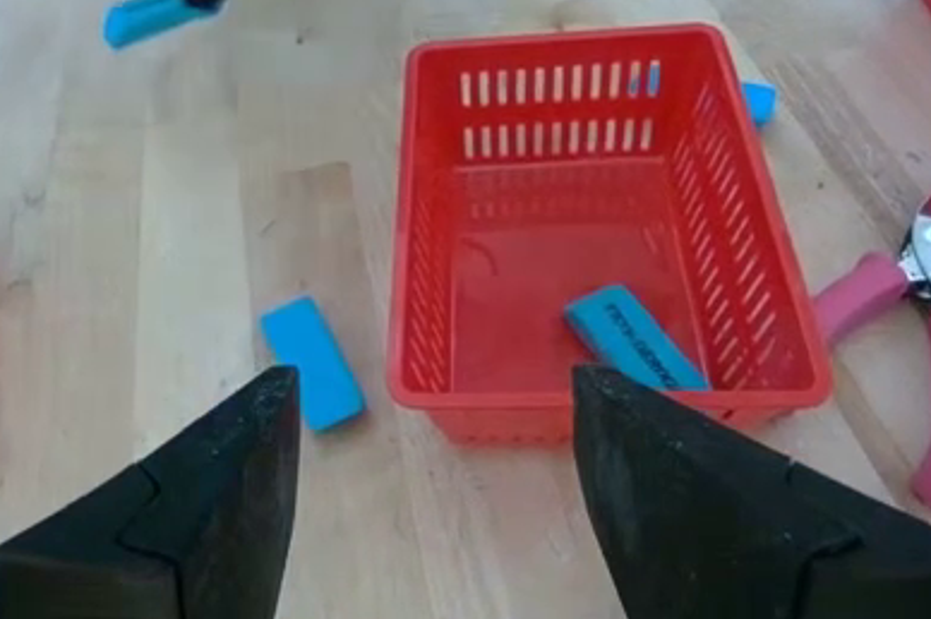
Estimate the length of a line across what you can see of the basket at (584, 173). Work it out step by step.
True size ~ 11.3 cm
Opposite edges: (398, 251), (780, 219)
Apparent size = sqrt((780 - 398)**2 + (251 - 219)**2) = 383 px
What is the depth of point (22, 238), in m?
0.349
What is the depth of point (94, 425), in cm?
28.4
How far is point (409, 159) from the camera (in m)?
0.262
